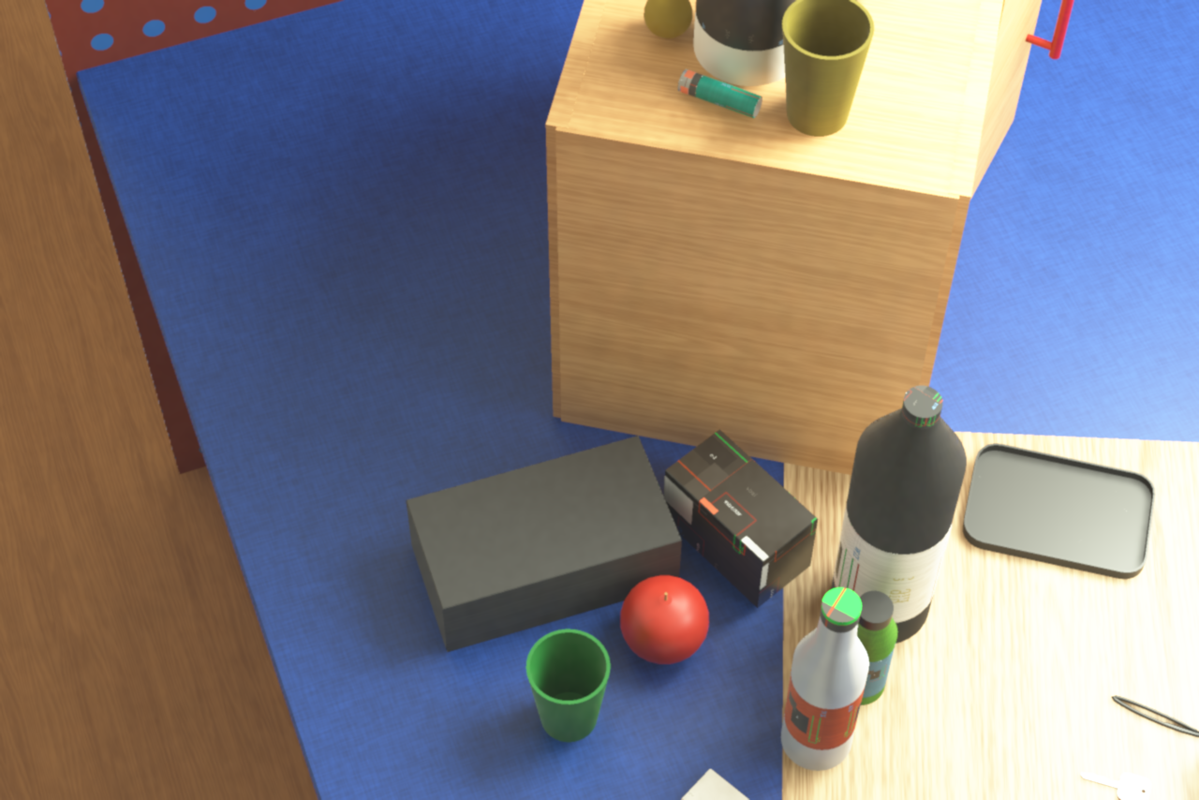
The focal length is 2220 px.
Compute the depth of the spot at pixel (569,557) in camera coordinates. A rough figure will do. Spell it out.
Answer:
One hundred eighty-nine centimetres
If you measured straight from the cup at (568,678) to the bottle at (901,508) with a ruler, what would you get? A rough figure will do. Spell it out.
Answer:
Thirty-four centimetres
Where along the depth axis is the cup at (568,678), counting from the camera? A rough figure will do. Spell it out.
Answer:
One hundred eighty-nine centimetres
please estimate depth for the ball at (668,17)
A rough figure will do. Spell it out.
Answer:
One hundred seventy-five centimetres
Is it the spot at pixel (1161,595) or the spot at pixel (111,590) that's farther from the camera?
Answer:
The spot at pixel (111,590)
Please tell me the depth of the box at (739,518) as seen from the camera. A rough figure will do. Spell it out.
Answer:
One hundred ninety-one centimetres
